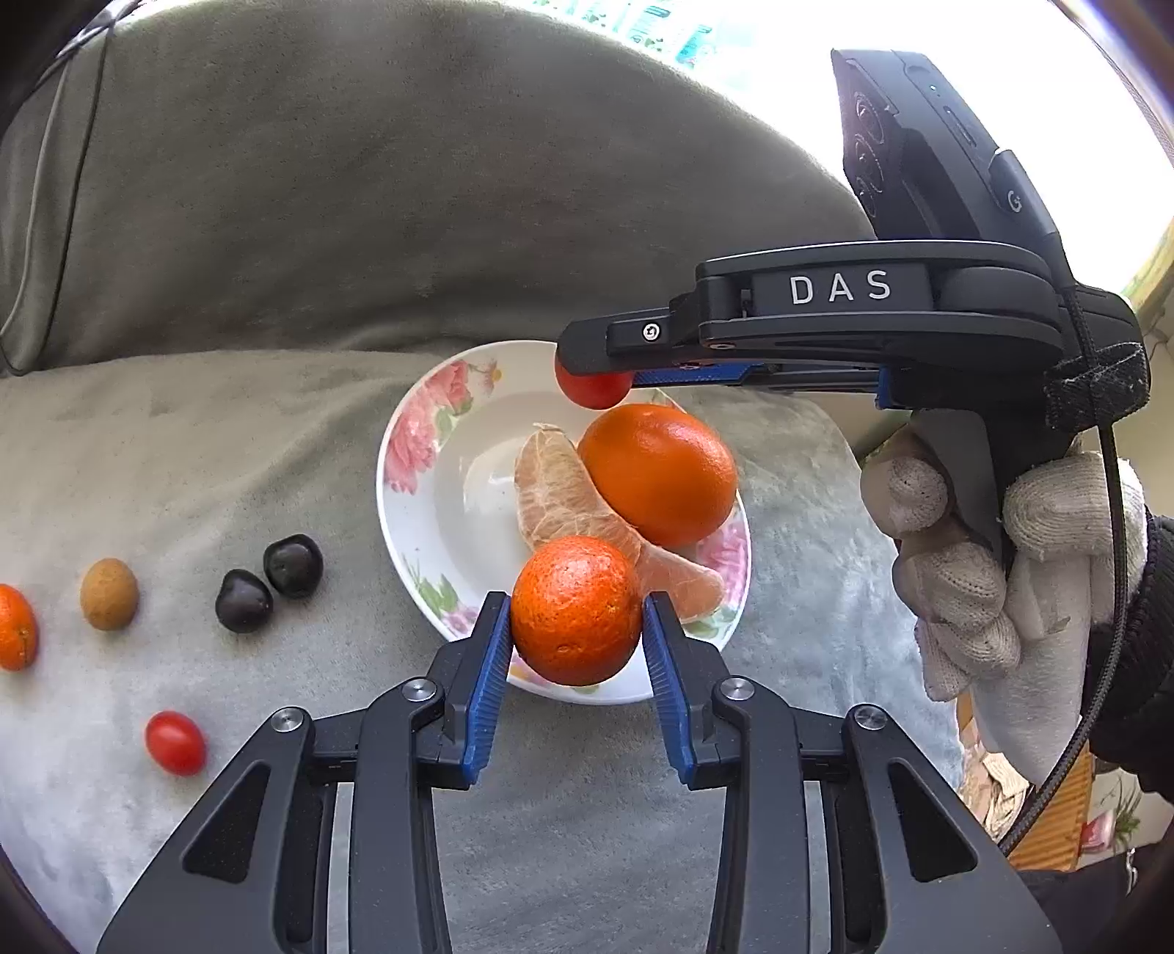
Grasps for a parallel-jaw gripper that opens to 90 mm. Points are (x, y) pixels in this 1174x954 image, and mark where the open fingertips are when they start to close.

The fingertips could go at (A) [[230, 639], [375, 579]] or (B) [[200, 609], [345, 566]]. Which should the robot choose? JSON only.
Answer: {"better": "B", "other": "slips"}

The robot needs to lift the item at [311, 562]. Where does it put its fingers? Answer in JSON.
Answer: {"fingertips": [[248, 542], [299, 638]]}

